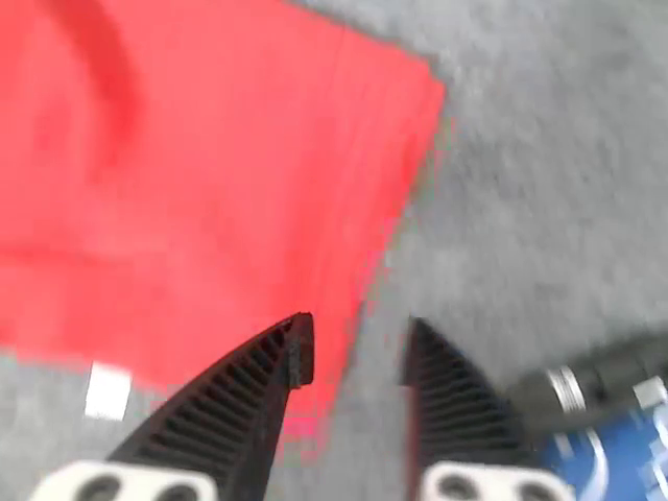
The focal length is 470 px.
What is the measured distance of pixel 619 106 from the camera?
0.606 feet

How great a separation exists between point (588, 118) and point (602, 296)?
76mm

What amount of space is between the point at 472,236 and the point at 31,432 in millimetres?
204

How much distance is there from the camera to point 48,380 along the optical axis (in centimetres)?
19.5

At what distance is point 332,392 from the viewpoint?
206 mm

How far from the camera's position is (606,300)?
20.5cm

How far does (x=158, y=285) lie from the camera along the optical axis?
188 mm

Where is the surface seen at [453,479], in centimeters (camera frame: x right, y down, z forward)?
(1.8, 3.7, 7.6)

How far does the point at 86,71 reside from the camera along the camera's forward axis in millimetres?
166

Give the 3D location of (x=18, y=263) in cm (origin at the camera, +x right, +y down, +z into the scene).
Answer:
(-12.5, 0.5, 18.2)

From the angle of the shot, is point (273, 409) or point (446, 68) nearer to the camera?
point (273, 409)

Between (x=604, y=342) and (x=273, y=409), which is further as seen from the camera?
(x=604, y=342)

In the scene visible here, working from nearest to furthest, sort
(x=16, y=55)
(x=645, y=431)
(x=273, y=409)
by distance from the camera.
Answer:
(x=273, y=409) → (x=16, y=55) → (x=645, y=431)

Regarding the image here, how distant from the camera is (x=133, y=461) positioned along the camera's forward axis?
77 mm

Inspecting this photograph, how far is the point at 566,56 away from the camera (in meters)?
0.18

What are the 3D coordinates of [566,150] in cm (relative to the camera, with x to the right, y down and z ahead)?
(8.9, -4.0, 18.7)

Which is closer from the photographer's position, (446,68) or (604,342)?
(446,68)

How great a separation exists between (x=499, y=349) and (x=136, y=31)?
19.0 centimetres

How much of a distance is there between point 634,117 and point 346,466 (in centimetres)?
19.1

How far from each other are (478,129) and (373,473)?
0.16 meters

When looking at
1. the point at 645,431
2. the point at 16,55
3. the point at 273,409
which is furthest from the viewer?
the point at 645,431

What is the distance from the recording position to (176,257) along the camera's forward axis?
185 mm

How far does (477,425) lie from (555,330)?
0.444 feet
